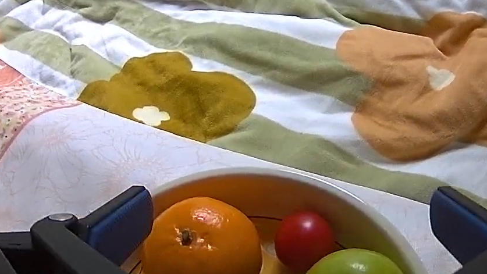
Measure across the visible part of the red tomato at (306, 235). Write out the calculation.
Physical span ≈ 3.1 cm
Opposite edges: (277, 257), (326, 221)
Apparent span = √((326 - 277)² + (257 - 221)²) = 61 px
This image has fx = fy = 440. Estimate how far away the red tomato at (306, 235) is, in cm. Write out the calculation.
Distance from the camera = focal length · physical span / apparent span = 440 · 3.1 / 61 = 22.4 cm
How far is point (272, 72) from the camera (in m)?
0.577
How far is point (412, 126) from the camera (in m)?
0.489
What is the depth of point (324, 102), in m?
0.534
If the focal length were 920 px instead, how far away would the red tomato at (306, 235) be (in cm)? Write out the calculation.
Distance from the camera = focal length · physical span / apparent span = 920 · 3.1 / 61 = 46.8 cm
